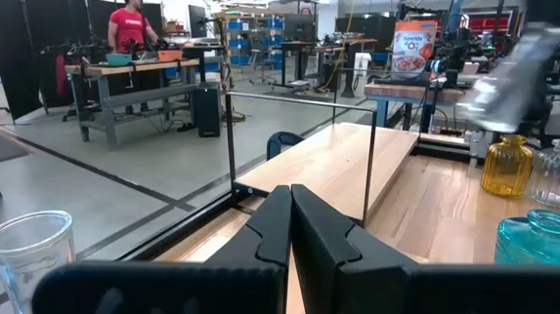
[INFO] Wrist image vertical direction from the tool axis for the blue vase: down
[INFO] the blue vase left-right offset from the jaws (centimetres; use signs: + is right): 23.6
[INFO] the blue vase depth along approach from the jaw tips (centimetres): 14.4
